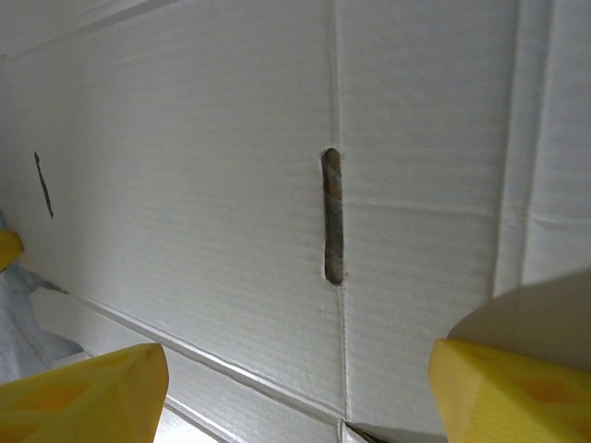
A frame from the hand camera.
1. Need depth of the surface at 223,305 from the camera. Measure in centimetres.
About 14.4 cm from the camera.
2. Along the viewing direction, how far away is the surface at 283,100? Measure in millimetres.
103 mm.
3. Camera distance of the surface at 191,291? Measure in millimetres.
The camera is 154 mm from the surface at 191,291.
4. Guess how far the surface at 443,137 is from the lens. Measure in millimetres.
81 mm.
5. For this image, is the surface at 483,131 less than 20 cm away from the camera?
Yes
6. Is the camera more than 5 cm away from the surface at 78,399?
Yes
